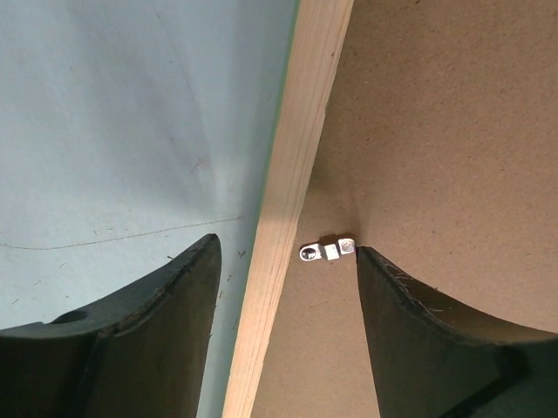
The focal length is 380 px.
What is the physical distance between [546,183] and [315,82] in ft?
0.356

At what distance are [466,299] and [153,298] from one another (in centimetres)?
15.9

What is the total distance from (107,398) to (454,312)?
7.0 cm

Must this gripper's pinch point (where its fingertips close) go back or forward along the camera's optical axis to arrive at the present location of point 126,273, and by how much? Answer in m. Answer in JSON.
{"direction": "forward", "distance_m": 0.027}

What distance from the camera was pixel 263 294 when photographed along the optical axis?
175 millimetres

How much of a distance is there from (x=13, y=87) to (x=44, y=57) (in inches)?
0.67

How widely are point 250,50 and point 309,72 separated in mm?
22

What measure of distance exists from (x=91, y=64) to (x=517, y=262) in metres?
0.198

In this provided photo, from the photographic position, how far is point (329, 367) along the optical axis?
0.211 metres

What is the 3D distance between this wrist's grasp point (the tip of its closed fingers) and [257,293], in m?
0.035

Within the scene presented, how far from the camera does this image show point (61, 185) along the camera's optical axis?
0.502 feet

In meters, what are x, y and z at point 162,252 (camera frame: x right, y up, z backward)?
(-0.052, -0.019, -0.170)

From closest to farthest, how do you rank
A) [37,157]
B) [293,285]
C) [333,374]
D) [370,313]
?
[370,313], [37,157], [293,285], [333,374]

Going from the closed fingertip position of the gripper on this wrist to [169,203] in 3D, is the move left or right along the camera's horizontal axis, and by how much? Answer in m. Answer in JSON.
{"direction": "left", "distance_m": 0.049}

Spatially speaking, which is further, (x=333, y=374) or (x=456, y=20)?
(x=333, y=374)

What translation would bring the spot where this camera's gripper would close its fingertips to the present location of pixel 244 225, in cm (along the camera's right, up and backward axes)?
(-1.8, 1.1, -1.4)

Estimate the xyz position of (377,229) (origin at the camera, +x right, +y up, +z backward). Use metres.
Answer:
(0.044, -0.009, -0.164)

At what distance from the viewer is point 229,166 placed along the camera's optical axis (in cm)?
15.0

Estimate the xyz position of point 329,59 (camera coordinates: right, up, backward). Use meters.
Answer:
(0.017, 0.049, -0.123)

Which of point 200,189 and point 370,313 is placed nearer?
point 370,313

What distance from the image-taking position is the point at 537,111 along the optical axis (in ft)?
0.452

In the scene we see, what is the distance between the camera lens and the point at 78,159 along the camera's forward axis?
14.8cm

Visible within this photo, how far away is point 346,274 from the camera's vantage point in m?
0.177

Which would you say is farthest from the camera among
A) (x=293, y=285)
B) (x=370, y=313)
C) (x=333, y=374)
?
(x=333, y=374)

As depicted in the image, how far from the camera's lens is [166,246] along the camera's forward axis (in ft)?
0.554

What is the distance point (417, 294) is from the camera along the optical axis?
0.298 feet

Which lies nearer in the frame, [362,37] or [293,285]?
[362,37]
